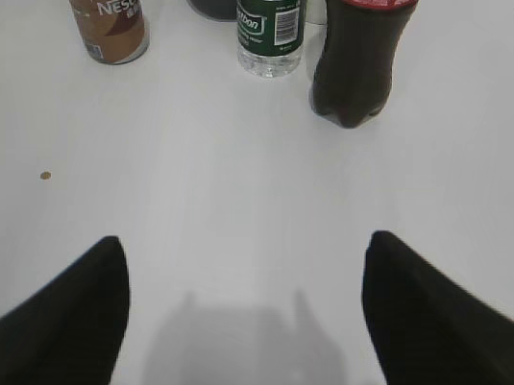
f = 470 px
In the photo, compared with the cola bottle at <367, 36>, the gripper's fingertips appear lower.
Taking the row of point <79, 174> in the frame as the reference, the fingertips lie below it.
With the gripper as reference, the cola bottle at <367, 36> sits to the right.
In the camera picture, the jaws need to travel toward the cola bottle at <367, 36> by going up.
